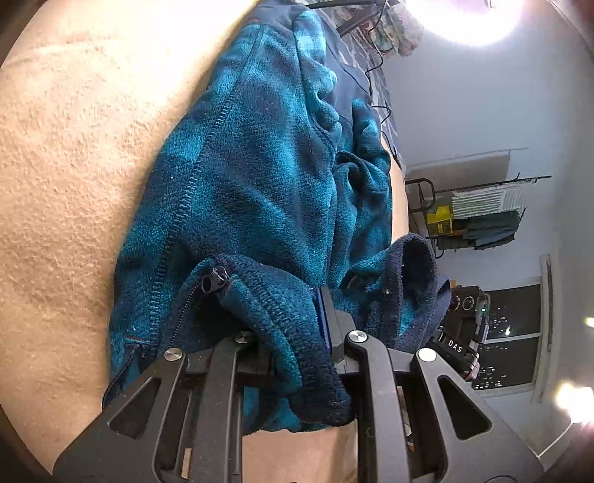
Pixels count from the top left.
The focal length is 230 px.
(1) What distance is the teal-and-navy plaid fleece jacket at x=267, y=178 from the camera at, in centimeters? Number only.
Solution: 12.7
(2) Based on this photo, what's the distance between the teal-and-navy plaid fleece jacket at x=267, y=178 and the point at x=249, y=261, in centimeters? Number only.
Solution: 5.4
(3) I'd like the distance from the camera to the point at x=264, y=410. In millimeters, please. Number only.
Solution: 91
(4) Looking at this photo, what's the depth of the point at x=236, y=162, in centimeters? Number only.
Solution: 11.1
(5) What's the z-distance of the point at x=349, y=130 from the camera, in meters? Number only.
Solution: 0.267
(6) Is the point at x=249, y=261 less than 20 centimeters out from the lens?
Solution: yes
